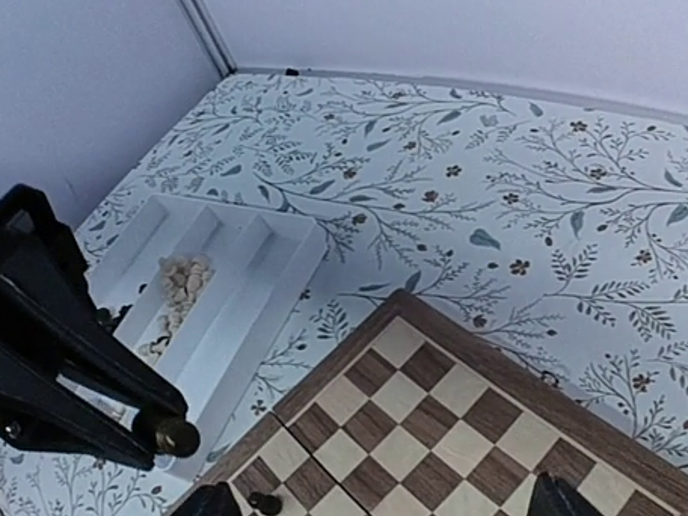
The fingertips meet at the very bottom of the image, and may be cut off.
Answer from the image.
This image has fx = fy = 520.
Q1. Which direction, left or right, aligns the end effector with the chequered wooden board at (403, 456)? Reply in plain English.
A1. For the chequered wooden board at (403, 456), it's right.

Q2. Can you confirm the white tray at (266, 255) lies to the right of the end effector? (Y/N)
A2. N

Q3. How would you describe where the dark turned wooden chessman at (269, 506) is, relative to the fingers, on all three gripper axes? Reply in plain English.
A3. You'd move 0.071 m left, 0.207 m down and 0.147 m forward.

Q4. How far must you still advance to be level with the chequered wooden board at (403, 456)? Reply in plain English.
A4. Around 0.170 m to go.

Q5. I want to know how far the white tray at (266, 255) is from the camera. Reply in plain English.
A5. Its depth is about 0.516 m.

